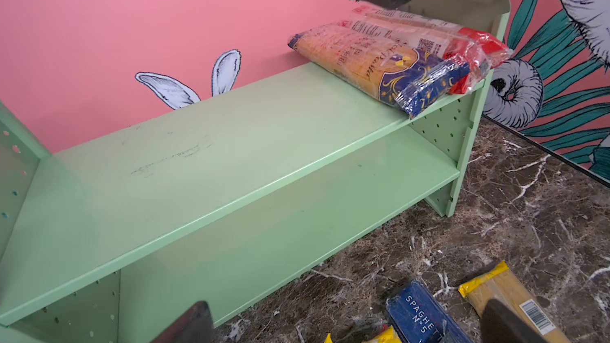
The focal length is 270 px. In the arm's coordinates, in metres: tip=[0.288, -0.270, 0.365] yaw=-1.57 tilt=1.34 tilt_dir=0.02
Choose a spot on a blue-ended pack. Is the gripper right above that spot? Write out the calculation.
Blue-ended pack: at (383, 65)
Going straight down, the gripper lands: below the image
Error right in the image ≈ 0.046 m
Error up in the image ≈ 0.253 m
Image right, in the arm's axes = (cos(yaw), sin(yaw)) = (cos(-1.57), sin(-1.57)) = (0.001, -1.000)
Image up, in the arm's axes = (-sin(yaw), cos(yaw)) = (1.000, 0.001)
Move = error right × image right + error up × image up = 0.046 × (0.001, -1.000) + 0.253 × (1.000, 0.001) = (0.253, -0.046) m
Goal = tip + move = (0.288, -0.270) + (0.253, -0.046) = (0.541, -0.316) m
Length of the move = √(0.253² + (-0.046)²) = 0.257 m
Lined up (within 0.02 m)? 0.257 ≥ 0.02, so no
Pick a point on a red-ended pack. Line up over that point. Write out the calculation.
Red-ended pack: at (469, 45)
Going straight down, the gripper lands: below the image
Error right in the image ≈ 0.134 m
Error up in the image ≈ 0.249 m
Image right, in the arm's axes = (cos(yaw), sin(yaw)) = (cos(-1.57), sin(-1.57)) = (0.001, -1.000)
Image up, in the arm's axes = (-sin(yaw), cos(yaw)) = (1.000, 0.001)
Move = error right × image right + error up × image up = 0.134 × (0.001, -1.000) + 0.249 × (1.000, 0.001) = (0.249, -0.134) m
Goal = tip + move = (0.288, -0.270) + (0.249, -0.134) = (0.537, -0.404) m
Length of the move = √(0.249² + (-0.134)²) = 0.283 m
Lined up to begin with (within 0.02 m)? 0.283 ≥ 0.02, so no
